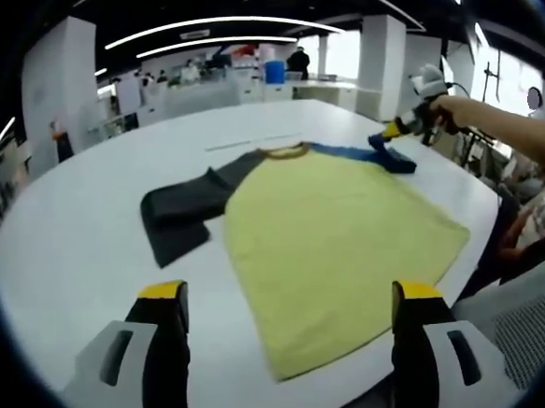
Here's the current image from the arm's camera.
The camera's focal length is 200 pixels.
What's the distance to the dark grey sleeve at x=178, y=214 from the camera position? 10.8 inches.
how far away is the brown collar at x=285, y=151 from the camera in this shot Roughly 18.0 inches from the viewpoint.
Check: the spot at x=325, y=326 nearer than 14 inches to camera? yes
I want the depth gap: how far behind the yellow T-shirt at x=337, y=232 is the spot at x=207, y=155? The gap is 8.7 inches.
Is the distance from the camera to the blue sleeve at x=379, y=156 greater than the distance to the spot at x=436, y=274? yes
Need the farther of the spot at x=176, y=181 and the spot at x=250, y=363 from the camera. My answer is the spot at x=176, y=181.
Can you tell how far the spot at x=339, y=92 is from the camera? About 100.6 inches.
